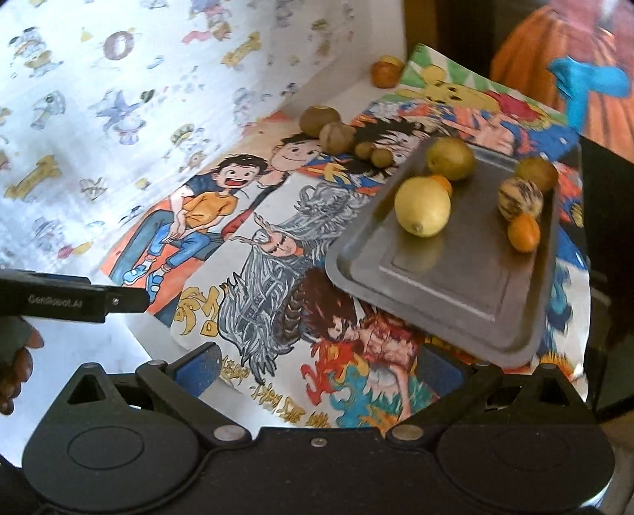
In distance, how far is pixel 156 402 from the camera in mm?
66

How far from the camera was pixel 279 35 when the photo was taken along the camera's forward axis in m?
0.359

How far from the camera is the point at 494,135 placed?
1.230 feet

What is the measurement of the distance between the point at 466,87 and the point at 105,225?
2.270 ft

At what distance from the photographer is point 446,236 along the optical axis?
0.285 m

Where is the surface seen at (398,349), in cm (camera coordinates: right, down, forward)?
(6.3, 7.1, 22.3)

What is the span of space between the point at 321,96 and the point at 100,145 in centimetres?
41.4

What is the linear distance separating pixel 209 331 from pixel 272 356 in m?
0.061

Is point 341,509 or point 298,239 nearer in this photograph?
point 341,509

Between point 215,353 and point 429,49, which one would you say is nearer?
point 215,353

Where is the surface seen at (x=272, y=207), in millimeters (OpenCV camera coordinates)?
(-51, -57, 341)

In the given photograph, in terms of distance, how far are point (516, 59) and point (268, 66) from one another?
2.191 ft

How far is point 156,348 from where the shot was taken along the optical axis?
0.250 metres

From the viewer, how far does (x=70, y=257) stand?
28.0 cm

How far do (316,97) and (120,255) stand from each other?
433 millimetres

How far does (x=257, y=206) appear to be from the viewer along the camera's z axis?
355 mm

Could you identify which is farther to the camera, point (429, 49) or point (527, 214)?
point (429, 49)

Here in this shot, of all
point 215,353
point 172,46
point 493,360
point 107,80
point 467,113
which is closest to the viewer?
point 215,353

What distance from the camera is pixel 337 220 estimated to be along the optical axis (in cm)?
32.0

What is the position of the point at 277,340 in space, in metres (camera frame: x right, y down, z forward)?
(-0.032, 0.065, 0.233)

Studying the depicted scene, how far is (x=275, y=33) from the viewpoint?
0.350 m

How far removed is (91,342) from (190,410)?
31.3 centimetres

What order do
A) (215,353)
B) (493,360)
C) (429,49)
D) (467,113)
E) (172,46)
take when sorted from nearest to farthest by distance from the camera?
(215,353), (493,360), (172,46), (467,113), (429,49)
